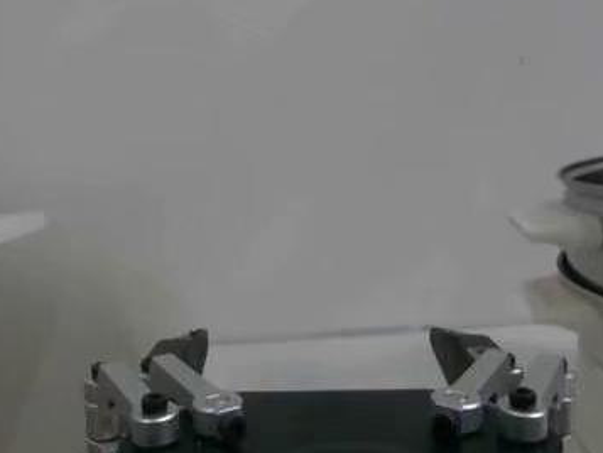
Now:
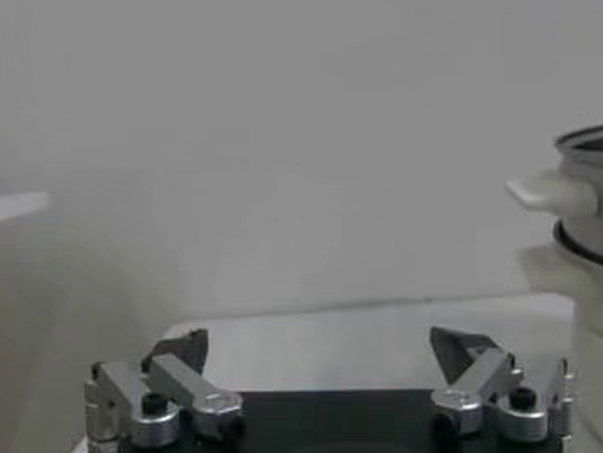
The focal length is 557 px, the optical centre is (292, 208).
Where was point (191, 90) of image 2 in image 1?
[192, 113]
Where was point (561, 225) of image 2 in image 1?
[565, 257]
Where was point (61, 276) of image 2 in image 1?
[57, 297]
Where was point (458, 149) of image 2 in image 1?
[458, 175]
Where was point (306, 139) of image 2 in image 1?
[306, 163]
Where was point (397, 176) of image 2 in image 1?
[397, 202]
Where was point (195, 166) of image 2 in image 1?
[194, 189]
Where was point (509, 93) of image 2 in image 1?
[509, 121]
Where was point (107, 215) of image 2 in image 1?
[104, 237]
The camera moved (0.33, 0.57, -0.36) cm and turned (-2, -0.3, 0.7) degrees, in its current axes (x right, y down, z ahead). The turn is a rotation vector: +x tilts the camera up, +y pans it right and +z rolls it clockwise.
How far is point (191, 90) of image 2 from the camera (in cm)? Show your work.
In image 1: (192, 113)
Lens distortion: small
Without the rotation = (192, 113) rotated by (2, 0.3, -0.7) degrees = (193, 94)
Parallax in y = 94 - 90 = 4 px, too small to triangulate
Depth by eye ≈ 71.1 cm
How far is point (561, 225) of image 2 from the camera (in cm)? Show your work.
In image 1: (565, 257)
Lens distortion: small
Without the rotation = (565, 257) rotated by (2, 0.3, -0.7) degrees = (568, 234)
Parallax in y = 234 - 225 = 9 px, too small to triangulate
Depth by eye ≈ 41.8 cm
